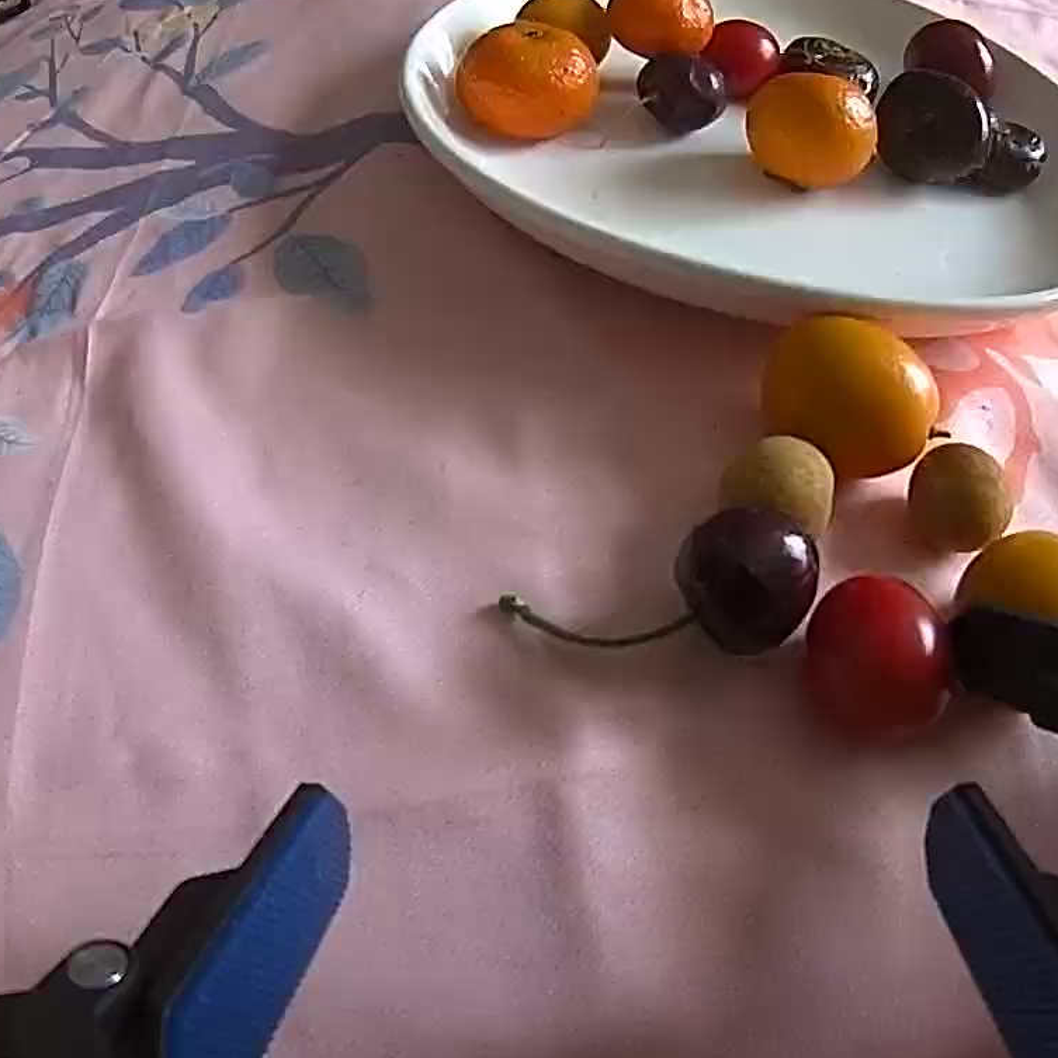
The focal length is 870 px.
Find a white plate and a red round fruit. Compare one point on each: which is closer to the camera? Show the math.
White plate: pixel (676, 217), depth ≈ 24.0 cm
Red round fruit: pixel (880, 666), depth ≈ 14.8 cm
Depths: 14.8 < 24.0
Closer: red round fruit
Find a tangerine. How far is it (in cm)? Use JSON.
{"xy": [529, 77], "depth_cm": 23.4}
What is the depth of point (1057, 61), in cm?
37.8
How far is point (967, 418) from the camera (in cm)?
21.4
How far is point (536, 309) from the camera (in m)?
0.220
